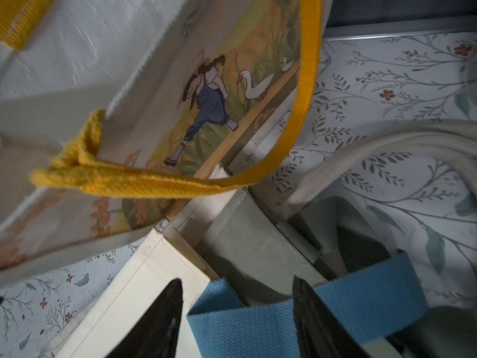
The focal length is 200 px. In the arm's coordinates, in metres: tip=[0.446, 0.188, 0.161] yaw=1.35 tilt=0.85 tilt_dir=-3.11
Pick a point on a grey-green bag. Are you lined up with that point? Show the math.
Grey-green bag: pixel (249, 248)
Where the gripper would land, going straight down: (268, 273)
Offset right in the image ≈ -0.017 m
Offset up in the image ≈ 0.021 m
Image right, in the arm's axes = (cos(yaw), sin(yaw)) = (cos(1.35), sin(1.35)) = (0.219, 0.976)
Image up, in the arm's axes = (-sin(yaw), cos(yaw)) = (-0.976, 0.219)
Move = offset right × image right + offset up × image up = -0.017 × (0.219, 0.976) + 0.021 × (-0.976, 0.219) = (-0.024, -0.012) m
Goal = tip + move = (0.446, 0.188) + (-0.024, -0.012) = (0.422, 0.176) m
Length of the move = √((-0.024)² + (-0.012)²) = 0.027 m
Lined up (within 0.02 m)? 0.027 ≥ 0.02, so no
